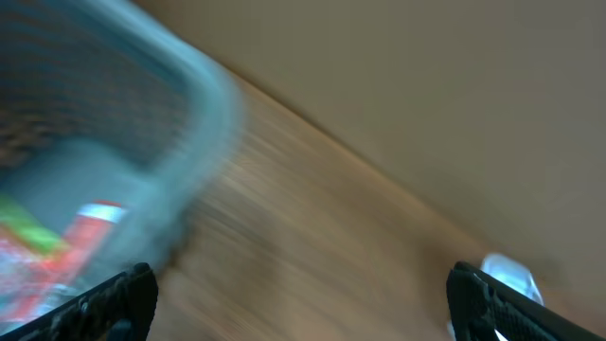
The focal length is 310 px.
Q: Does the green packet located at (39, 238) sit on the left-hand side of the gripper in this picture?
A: yes
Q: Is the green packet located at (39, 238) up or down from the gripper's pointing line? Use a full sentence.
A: In the tool frame, pointing straight at the green packet located at (39, 238) requires the gripper to move down.
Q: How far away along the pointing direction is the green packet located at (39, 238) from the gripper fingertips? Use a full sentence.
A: The fingertips would draw even with the green packet located at (39, 238) after a forward move of 22.0 cm.
